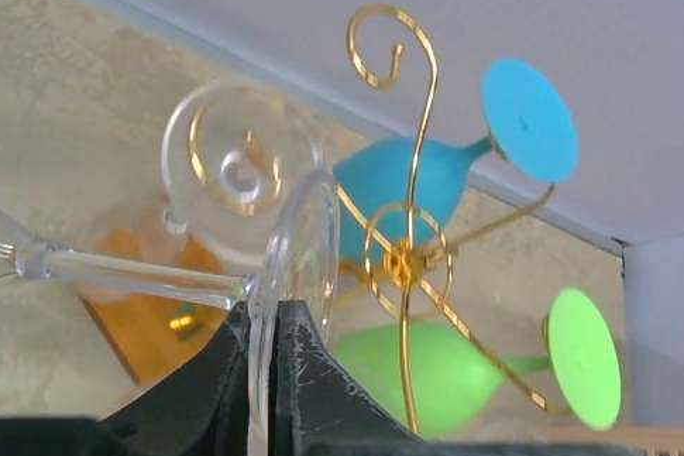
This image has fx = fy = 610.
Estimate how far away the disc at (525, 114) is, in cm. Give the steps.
Actual span: about 7.3 cm
Endpoints: (493, 65), (566, 178)
Span in the image = sqrt((566 - 493)^2 + (178 - 65)^2) = 135 px
Depth = focal length * actual span / span in the image = 610 * 7.3 / 135 = 33.0 cm
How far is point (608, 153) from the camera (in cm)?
77.5
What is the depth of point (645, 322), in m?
0.972
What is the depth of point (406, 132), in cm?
78.6
